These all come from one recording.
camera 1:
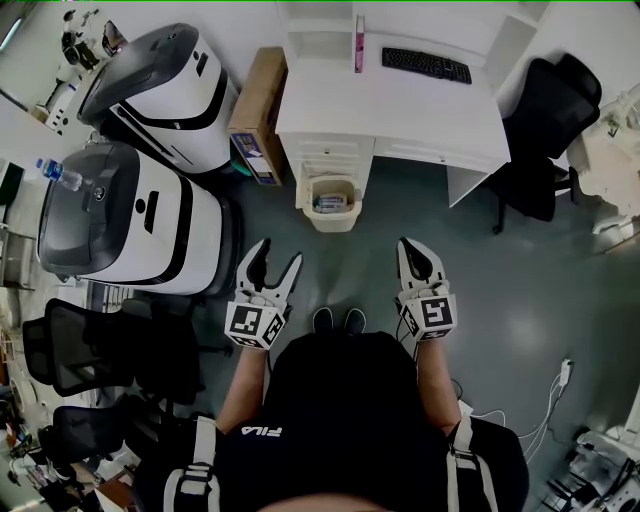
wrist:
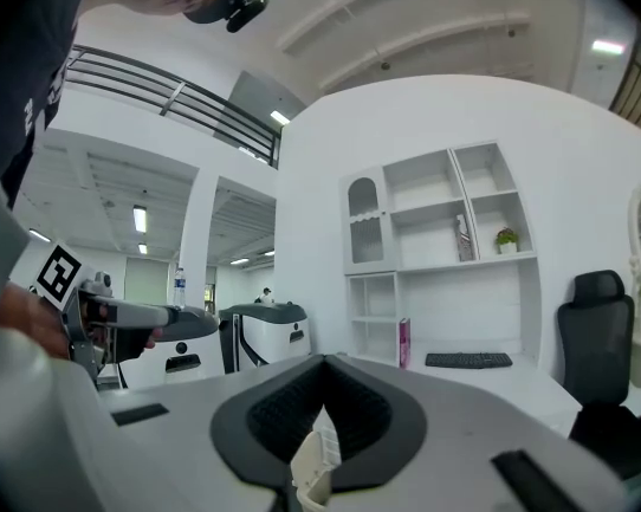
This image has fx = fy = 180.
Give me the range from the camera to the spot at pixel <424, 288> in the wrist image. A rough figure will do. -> Around 106cm.
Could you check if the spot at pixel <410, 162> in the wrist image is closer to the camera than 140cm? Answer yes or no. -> Yes.
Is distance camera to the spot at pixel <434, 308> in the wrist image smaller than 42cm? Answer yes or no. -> No.
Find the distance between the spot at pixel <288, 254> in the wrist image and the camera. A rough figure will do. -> Around 199cm.
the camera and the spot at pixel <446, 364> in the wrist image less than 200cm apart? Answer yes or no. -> Yes.
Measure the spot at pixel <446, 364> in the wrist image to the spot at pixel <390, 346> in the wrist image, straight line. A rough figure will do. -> Around 42cm.
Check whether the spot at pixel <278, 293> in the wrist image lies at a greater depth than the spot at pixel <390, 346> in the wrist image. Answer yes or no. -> Yes.
